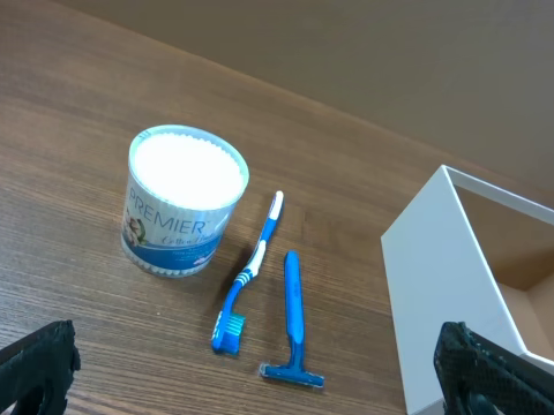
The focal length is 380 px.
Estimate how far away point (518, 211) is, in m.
0.358
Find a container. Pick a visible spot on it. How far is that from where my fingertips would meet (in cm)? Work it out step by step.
Where the fingertips would meet: pixel (255, 340), depth ≈ 9.5 cm
Container: pixel (171, 231), depth ≈ 23.8 cm
Forward = object depth - fingertip depth = 23.8 - 9.5 = 14.3 cm
Right of the fingertips ≈ -5.5 cm
Down from the fingertips ≈ -1.9 cm
Total distance = √(forward² + right² + down²) = √(14.3² + (-5.5)² + (-1.9)²) = 15.4 cm
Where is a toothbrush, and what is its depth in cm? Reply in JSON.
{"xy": [230, 322], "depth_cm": 25.4}
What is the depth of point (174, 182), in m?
0.232
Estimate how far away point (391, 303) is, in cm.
33.5
